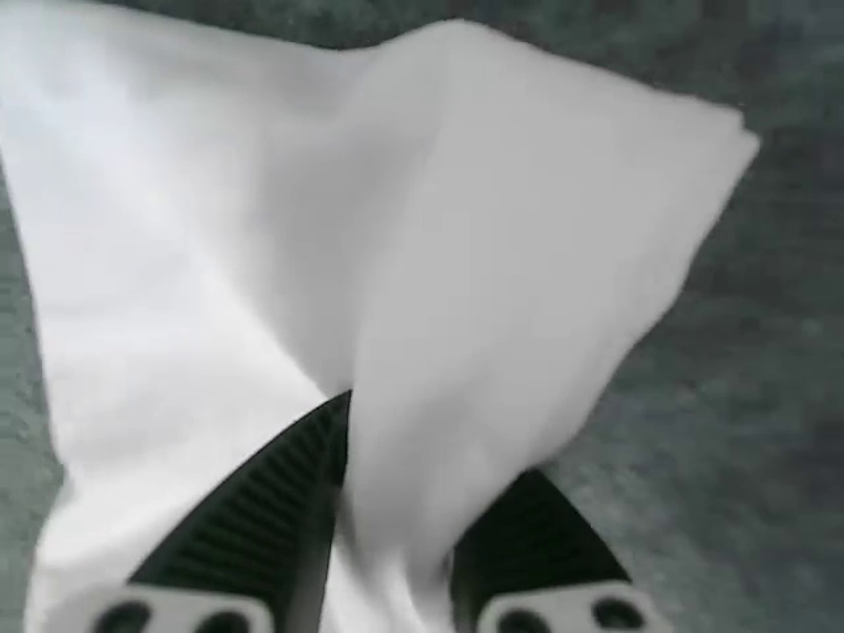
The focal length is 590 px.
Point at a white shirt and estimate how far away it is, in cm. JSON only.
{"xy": [501, 198], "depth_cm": 12.2}
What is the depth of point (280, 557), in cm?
8.6
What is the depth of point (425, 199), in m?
0.125
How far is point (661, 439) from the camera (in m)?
0.143
